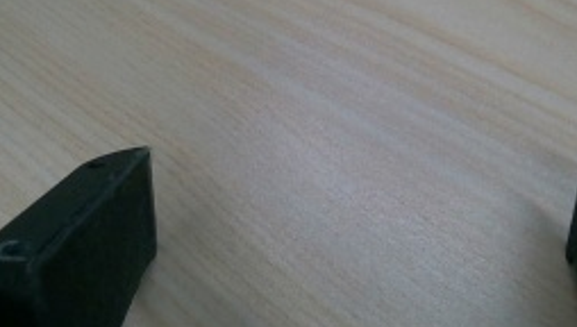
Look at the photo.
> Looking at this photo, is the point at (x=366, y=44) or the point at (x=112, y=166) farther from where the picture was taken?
The point at (x=366, y=44)
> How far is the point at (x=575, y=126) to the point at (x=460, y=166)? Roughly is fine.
3 cm
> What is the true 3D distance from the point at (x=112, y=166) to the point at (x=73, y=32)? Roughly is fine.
7 cm
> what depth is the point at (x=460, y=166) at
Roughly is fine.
11 cm
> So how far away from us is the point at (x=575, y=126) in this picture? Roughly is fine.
11 cm
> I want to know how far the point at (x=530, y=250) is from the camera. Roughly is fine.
10 cm
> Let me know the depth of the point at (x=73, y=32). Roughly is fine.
13 cm
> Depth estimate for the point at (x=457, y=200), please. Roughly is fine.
11 cm
